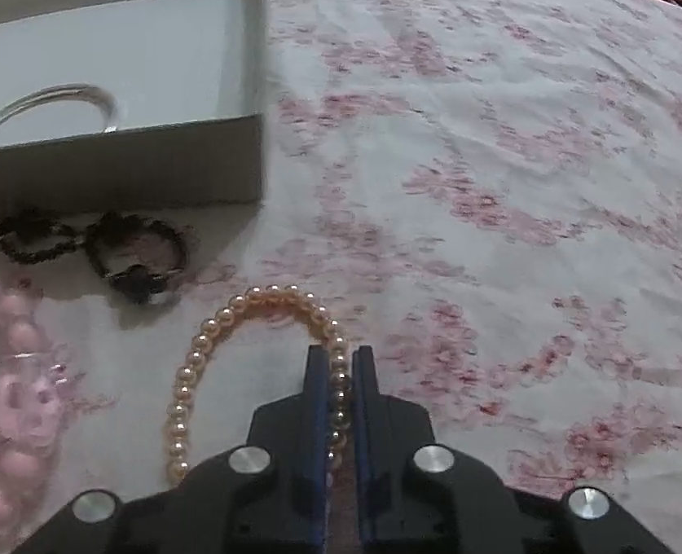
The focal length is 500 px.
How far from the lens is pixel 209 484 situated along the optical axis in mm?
68

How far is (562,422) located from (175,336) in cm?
10.9

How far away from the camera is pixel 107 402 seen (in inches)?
4.69

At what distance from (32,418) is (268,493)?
0.081 meters

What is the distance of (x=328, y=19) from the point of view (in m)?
0.243

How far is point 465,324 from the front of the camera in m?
0.141

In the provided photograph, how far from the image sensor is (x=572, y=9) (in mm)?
293

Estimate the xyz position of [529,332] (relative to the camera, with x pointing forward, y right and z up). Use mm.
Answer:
(140, 55, -17)

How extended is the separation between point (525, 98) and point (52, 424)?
0.227 m

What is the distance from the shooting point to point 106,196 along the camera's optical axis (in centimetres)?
14.7

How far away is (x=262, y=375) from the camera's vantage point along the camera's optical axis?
128mm

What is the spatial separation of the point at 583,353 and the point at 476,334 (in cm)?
3.5

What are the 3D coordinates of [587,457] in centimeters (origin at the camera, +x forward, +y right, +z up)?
(11.8, 6.6, -5.0)

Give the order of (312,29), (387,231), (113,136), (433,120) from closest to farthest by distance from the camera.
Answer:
(113,136), (387,231), (433,120), (312,29)

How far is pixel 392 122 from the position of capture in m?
0.193

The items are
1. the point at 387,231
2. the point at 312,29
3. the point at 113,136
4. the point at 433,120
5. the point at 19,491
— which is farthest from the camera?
the point at 312,29

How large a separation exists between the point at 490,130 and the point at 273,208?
3.85 inches

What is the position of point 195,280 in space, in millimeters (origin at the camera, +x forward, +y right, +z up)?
(144, -43, -1)

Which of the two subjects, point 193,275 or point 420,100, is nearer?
point 193,275

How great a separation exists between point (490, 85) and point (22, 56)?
0.810 feet

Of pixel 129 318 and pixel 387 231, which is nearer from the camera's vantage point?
pixel 129 318

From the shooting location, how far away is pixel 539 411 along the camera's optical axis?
0.414 feet

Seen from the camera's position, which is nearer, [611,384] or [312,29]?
[611,384]
